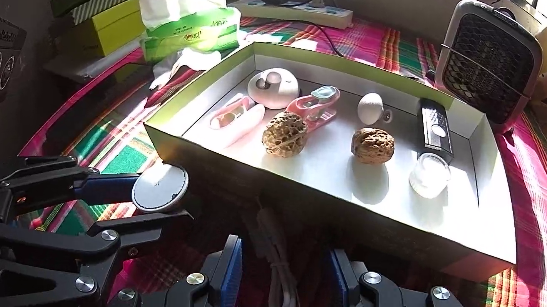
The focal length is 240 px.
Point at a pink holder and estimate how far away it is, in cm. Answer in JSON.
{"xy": [313, 107], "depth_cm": 16.3}
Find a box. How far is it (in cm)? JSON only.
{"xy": [461, 232], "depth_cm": 12.3}
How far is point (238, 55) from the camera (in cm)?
20.1
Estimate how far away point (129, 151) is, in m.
0.17
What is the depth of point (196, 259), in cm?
12.1
